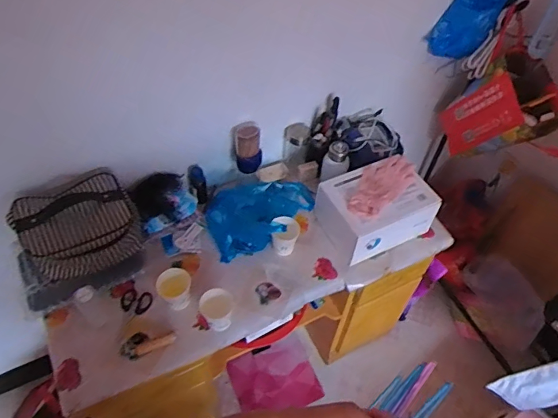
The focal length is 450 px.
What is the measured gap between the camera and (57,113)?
79.9 centimetres

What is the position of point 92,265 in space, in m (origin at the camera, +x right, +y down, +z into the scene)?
(-0.395, 0.120, 0.979)

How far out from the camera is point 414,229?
111.9 cm

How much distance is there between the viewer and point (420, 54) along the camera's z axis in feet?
4.54

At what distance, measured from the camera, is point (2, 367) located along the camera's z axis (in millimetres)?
1369

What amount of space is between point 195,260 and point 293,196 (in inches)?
11.41

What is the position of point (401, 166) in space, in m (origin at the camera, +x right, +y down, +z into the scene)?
(0.310, -0.107, 1.135)

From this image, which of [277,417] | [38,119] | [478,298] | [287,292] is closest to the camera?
[277,417]

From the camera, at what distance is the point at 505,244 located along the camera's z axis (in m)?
1.57

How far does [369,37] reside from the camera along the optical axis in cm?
128.2

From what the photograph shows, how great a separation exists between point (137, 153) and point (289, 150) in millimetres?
411

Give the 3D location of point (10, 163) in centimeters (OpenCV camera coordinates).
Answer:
(-48.7, -8.2, 84.4)

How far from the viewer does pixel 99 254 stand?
0.96 meters

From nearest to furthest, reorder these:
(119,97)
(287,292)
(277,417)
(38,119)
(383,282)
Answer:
(277,417), (38,119), (119,97), (287,292), (383,282)

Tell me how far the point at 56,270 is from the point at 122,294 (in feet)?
0.47

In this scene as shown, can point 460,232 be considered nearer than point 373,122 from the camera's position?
No

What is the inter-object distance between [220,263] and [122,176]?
30.3cm

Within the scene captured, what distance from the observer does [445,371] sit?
164.3cm

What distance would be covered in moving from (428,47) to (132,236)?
1005mm

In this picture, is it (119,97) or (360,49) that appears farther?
(360,49)

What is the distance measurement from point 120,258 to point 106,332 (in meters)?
0.16

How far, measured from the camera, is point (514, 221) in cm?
153.8

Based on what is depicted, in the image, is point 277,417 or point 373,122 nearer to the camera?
point 277,417
